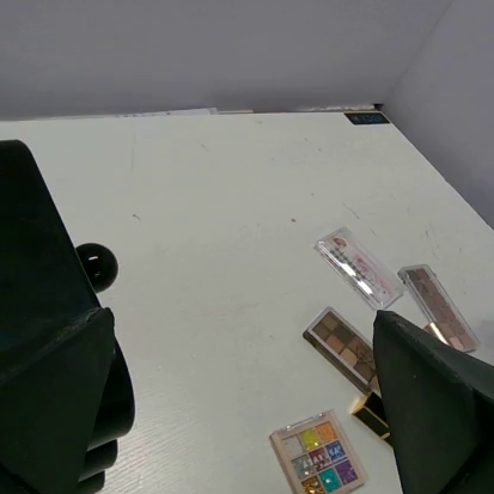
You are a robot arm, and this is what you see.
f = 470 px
Suppose you drive the end effector forward by 34 millimetres. Would you still come up short of the square palette at pixel (318,461)?
yes

Relative to where the hand is now, is the square palette at pixel (318,461) left or right?
right

